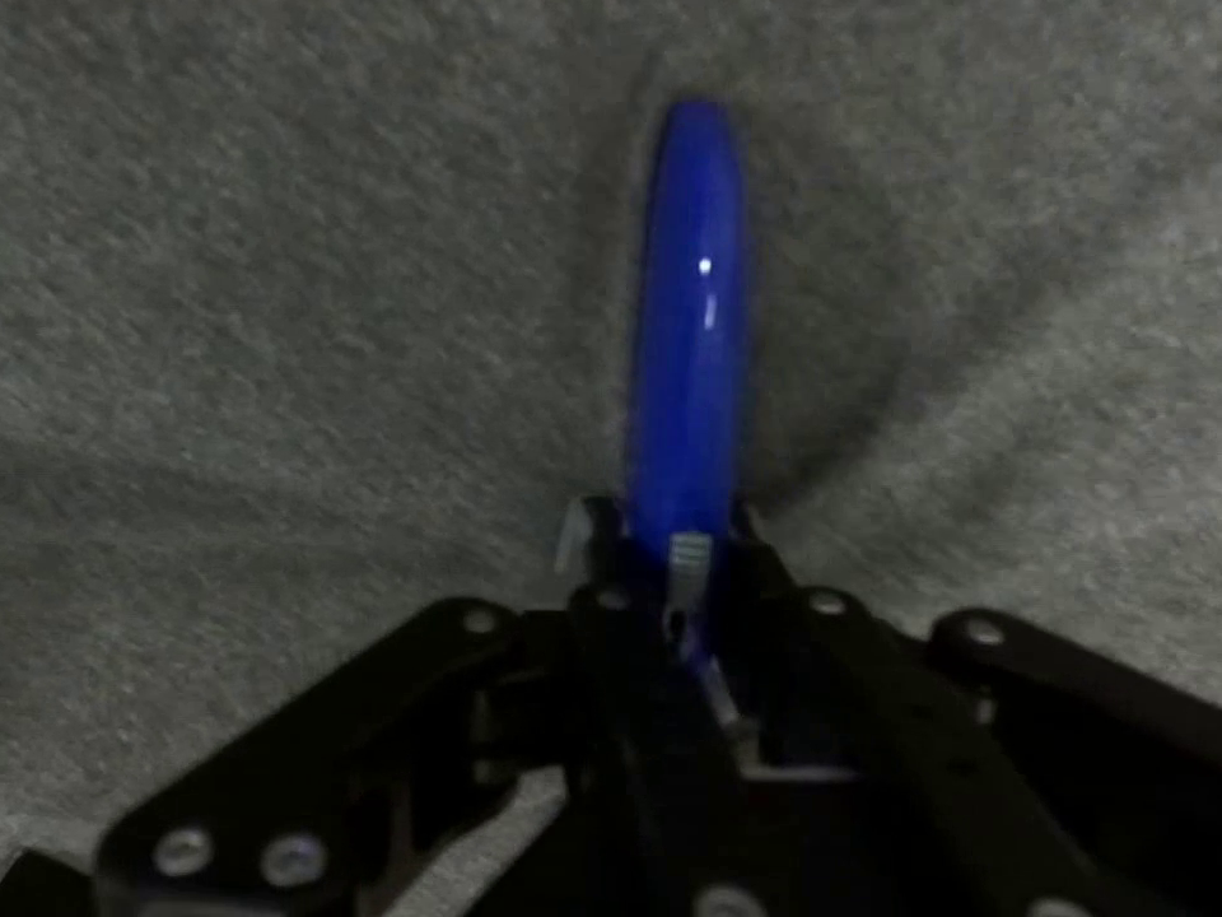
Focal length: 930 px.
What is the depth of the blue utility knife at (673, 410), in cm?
13.8
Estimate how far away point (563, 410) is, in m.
0.169
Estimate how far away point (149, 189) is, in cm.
15.1
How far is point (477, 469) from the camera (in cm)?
17.3
